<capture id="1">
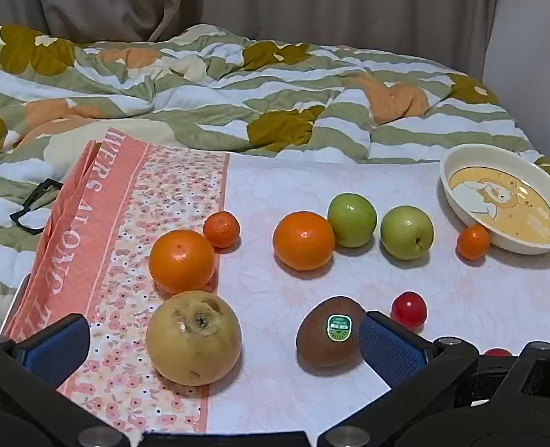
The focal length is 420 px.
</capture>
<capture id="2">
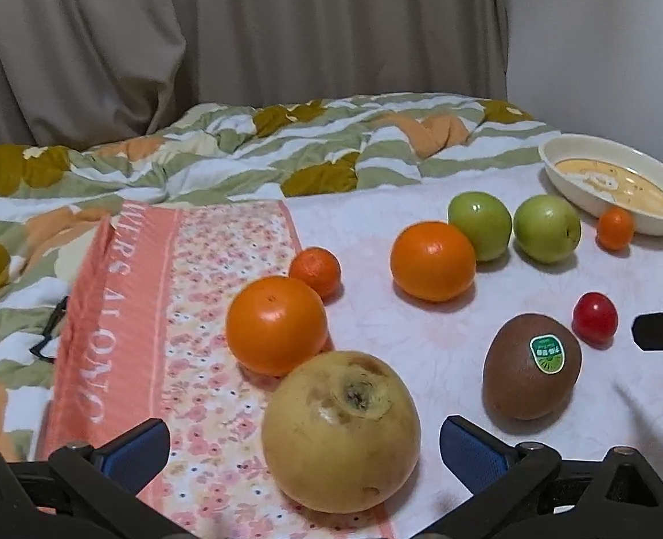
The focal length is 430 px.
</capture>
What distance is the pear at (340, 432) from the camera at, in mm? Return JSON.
{"result_mm": 151}
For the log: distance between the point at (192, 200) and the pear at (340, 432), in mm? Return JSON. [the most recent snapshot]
{"result_mm": 760}
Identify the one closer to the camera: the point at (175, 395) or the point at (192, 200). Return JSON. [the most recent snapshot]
{"result": "point at (175, 395)"}
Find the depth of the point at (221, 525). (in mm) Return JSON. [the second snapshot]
{"result_mm": 172}
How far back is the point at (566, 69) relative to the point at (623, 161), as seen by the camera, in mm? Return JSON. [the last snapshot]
{"result_mm": 630}
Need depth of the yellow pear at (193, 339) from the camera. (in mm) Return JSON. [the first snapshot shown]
{"result_mm": 275}
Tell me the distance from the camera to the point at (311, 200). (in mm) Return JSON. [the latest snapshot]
{"result_mm": 430}
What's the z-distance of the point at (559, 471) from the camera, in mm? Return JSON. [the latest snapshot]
{"result_mm": 84}
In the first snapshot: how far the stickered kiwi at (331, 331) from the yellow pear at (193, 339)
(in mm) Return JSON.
{"result_mm": 102}
